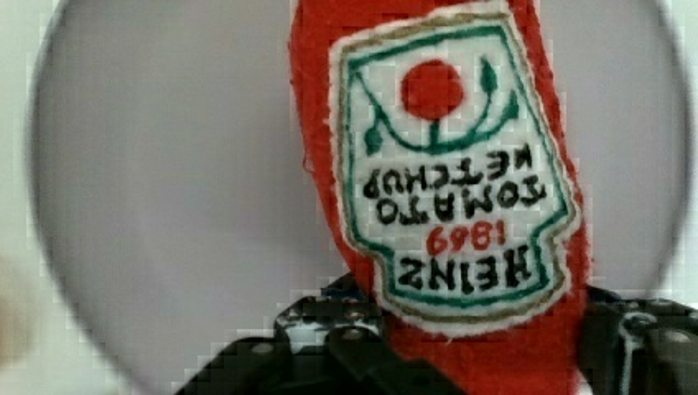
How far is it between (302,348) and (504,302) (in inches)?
2.15

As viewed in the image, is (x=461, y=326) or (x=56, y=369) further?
(x=56, y=369)

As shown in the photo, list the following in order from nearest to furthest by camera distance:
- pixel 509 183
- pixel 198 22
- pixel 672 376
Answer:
pixel 672 376
pixel 509 183
pixel 198 22

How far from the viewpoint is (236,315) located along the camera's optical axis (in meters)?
0.199

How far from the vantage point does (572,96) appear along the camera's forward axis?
195 mm

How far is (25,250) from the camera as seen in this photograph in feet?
0.646

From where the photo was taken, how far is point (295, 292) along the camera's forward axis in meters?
0.198

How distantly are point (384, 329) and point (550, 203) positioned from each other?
0.053 m

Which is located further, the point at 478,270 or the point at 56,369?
the point at 56,369

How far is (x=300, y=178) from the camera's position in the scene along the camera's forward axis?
19.9cm

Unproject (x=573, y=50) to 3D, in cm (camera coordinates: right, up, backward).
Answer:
(8.3, 5.4, -19.5)

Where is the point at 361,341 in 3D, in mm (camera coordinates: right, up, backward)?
(1, -32, -107)

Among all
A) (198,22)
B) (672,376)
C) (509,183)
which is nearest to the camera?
(672,376)

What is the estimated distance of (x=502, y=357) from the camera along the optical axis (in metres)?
0.134

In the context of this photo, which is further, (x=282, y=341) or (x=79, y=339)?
(x=79, y=339)

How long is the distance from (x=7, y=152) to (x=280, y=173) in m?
0.106

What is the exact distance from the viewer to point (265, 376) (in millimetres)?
94

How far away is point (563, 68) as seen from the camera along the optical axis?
19.5 centimetres

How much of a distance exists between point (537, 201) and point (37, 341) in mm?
192

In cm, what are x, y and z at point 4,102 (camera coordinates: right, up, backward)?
(-13.6, 3.4, -19.5)

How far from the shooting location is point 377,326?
116 mm

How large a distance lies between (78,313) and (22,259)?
0.030 m
